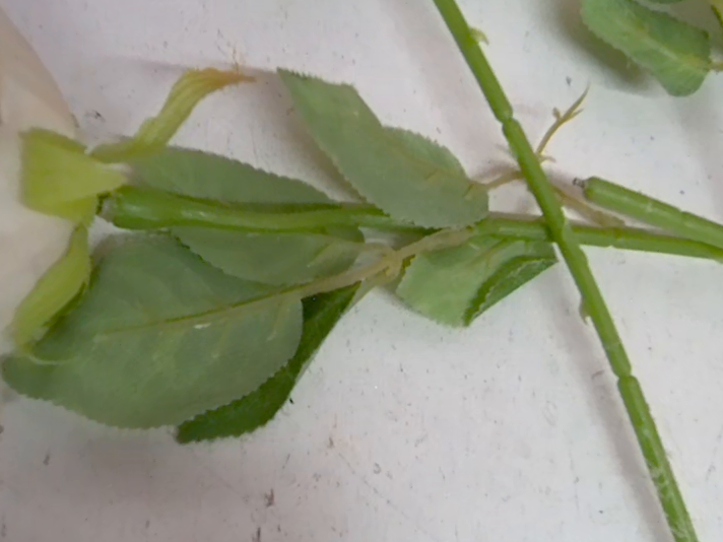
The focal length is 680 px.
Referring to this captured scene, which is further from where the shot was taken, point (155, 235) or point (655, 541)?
point (655, 541)

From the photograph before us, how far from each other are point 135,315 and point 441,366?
73mm

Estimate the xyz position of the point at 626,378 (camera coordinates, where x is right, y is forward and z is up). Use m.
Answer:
(0.067, 0.172, -0.026)

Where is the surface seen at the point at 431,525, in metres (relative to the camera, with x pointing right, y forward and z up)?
(0.016, 0.152, -0.055)

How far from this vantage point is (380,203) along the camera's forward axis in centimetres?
15.0

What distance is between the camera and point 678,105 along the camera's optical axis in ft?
0.730

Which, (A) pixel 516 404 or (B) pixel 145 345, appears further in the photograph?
(A) pixel 516 404

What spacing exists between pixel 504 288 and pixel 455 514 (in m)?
0.052

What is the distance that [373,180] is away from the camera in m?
0.152

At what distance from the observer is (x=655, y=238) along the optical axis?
0.196 m

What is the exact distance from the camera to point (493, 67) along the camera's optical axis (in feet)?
0.660

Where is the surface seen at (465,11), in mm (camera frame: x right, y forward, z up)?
(29, 204, 67)

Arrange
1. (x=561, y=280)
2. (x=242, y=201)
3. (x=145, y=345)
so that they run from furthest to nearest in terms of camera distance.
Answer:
(x=561, y=280) > (x=242, y=201) > (x=145, y=345)

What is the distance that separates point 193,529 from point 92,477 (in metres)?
0.022

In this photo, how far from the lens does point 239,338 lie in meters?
0.137

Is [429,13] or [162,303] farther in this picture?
[429,13]

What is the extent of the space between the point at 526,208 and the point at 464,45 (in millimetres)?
44

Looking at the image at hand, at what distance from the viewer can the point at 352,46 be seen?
0.187 meters

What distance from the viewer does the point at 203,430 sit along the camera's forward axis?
139mm

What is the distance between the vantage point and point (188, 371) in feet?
0.431

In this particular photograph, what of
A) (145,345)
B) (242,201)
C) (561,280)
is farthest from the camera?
(561,280)

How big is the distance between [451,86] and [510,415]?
85mm

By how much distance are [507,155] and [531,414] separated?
0.067m
